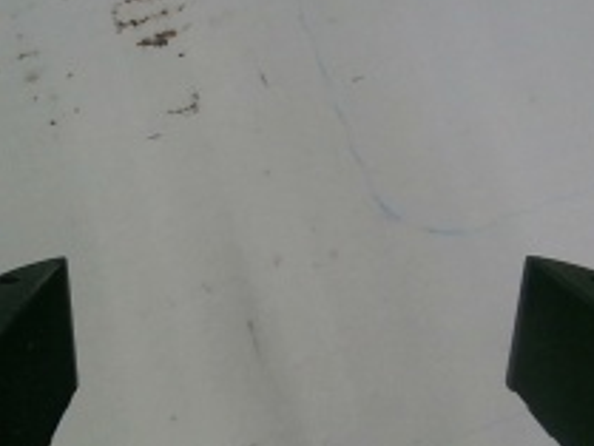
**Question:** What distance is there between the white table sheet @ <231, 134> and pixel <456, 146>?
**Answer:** 9.2 cm

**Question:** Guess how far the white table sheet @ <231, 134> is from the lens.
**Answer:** 25.2 cm

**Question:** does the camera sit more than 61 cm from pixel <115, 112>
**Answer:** no

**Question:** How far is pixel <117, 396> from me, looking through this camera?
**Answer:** 21.9 cm

